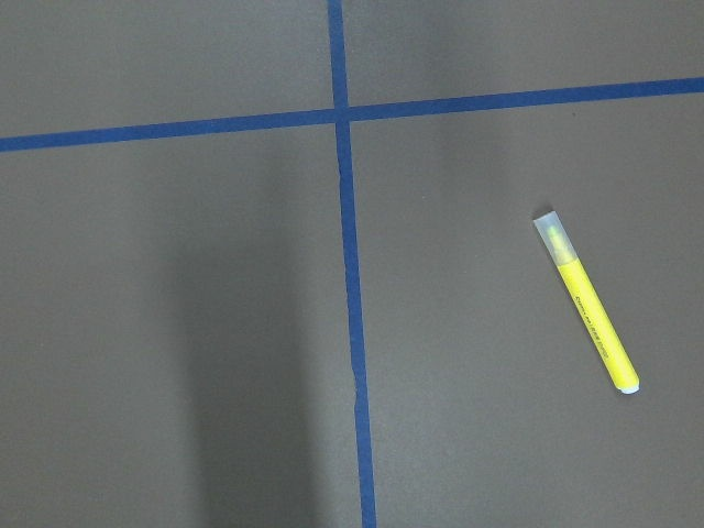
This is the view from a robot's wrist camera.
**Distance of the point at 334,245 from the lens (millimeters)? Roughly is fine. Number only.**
363

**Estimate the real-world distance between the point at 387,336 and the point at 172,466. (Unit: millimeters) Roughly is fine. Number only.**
186

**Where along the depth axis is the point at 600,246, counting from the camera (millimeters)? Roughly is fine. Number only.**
354

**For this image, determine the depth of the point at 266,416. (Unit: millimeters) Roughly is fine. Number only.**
369

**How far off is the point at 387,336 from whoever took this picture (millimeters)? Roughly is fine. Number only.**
363

